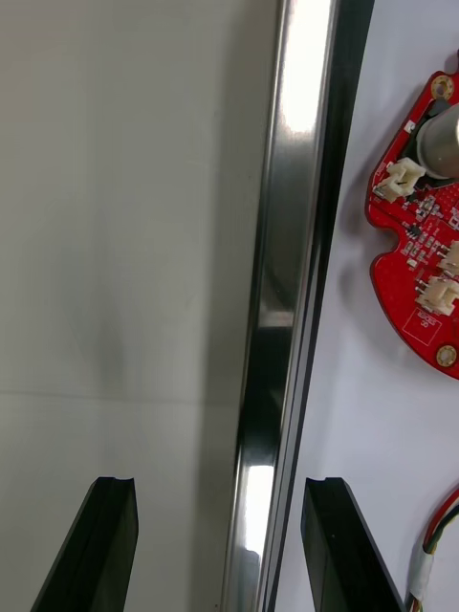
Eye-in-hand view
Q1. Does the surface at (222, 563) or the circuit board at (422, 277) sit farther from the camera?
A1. The surface at (222, 563).

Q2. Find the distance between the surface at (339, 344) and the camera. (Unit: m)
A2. 0.118 m.

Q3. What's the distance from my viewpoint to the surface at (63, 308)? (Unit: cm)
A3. 11.7 cm.

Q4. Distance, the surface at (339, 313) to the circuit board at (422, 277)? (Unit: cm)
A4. 2.6 cm.

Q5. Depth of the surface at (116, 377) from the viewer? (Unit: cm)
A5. 12.4 cm.

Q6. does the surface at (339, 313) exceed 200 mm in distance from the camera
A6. No.

